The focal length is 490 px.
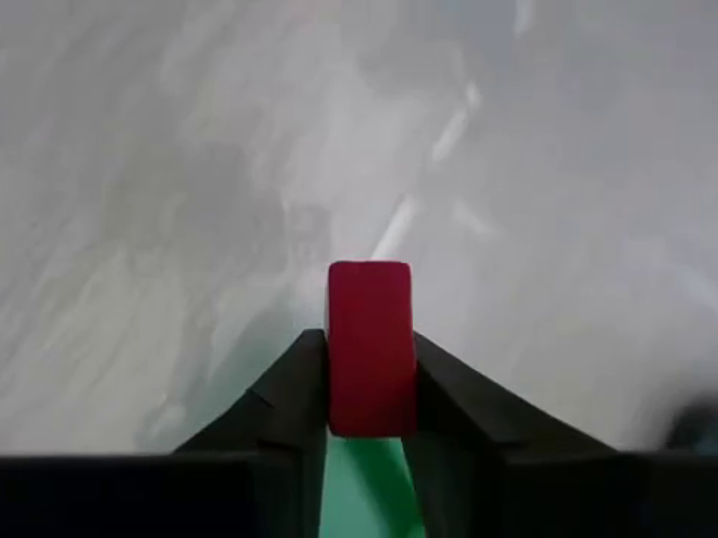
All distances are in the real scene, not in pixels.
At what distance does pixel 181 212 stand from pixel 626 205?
23.5 cm

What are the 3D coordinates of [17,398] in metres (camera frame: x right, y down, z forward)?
(-0.160, 0.061, 0.211)

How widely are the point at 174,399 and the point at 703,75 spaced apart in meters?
0.325

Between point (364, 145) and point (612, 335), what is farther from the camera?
point (612, 335)

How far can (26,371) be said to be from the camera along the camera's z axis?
210 millimetres

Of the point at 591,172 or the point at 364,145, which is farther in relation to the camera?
the point at 591,172

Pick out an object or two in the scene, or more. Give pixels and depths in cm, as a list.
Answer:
- small red rectangular block (371,347): 8.7 cm

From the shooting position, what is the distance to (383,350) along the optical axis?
87 mm

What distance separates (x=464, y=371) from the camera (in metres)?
0.084

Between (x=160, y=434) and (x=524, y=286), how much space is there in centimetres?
20.5

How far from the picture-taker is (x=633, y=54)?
261 mm

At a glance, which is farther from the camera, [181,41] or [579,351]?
[579,351]

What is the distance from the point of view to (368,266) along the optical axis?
0.294 feet

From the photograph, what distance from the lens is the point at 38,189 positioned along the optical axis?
0.198 meters

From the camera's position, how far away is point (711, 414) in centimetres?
30.6

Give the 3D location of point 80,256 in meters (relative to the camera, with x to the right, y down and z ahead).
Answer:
(-0.126, -0.006, 0.207)

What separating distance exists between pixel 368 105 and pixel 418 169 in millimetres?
39

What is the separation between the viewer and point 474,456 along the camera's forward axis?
6.4 cm
